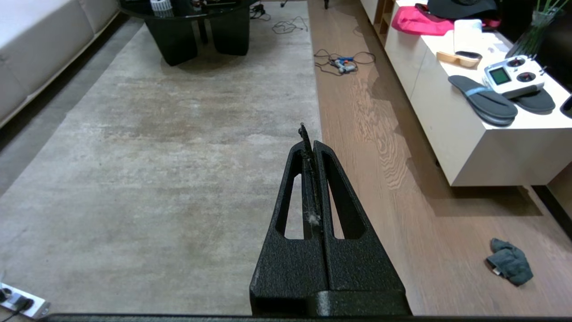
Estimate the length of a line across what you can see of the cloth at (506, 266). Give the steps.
Real span ≈ 11.3 cm
Opposite edges: (500, 276), (518, 248)
Apparent span = √((518 - 500)² + (276 - 248)²) = 33 px
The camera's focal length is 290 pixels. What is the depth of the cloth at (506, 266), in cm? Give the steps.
Depth = focal length · real span / apparent span = 290 · 11.3 / 33 = 99.3 cm
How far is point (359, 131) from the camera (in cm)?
151.0
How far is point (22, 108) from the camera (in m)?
1.674
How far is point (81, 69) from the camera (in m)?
1.952
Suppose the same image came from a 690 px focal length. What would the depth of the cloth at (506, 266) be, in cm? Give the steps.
Depth = focal length · real span / apparent span = 690 · 11.3 / 33 = 236.3 cm
